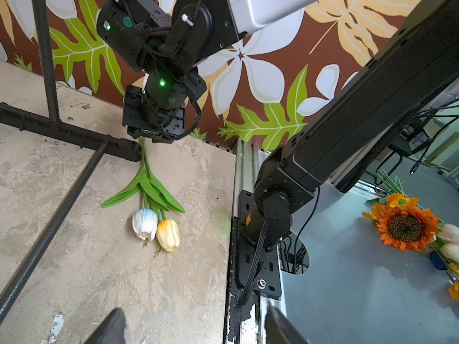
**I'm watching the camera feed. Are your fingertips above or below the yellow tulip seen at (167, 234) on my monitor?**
below

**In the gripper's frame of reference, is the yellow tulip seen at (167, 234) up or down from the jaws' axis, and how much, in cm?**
11.2 centimeters down

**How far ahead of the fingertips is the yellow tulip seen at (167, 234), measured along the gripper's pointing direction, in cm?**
20.6 centimeters

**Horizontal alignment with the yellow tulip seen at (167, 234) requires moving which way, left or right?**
left

